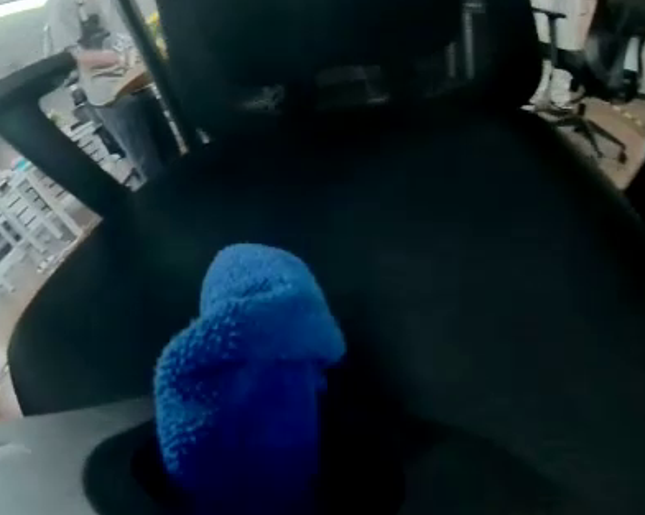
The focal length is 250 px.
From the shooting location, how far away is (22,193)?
1075 mm

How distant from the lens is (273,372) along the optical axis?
0.211 feet

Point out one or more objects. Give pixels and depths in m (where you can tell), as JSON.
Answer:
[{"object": "cloth", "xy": [245, 352], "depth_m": 0.060}, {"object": "seat", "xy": [477, 254]}]

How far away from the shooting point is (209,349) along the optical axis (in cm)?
5.6

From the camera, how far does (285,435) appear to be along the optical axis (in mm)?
63

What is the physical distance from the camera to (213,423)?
0.178 ft

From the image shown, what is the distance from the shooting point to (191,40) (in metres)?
0.240

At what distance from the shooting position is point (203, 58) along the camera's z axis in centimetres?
26.2

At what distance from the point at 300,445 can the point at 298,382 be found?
2.0cm

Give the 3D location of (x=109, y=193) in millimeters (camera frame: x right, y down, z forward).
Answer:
(-302, -98, 268)

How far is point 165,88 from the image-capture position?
39.0 cm

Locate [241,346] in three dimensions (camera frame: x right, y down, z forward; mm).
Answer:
(-20, 23, 59)

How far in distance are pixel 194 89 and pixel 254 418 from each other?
0.423 metres
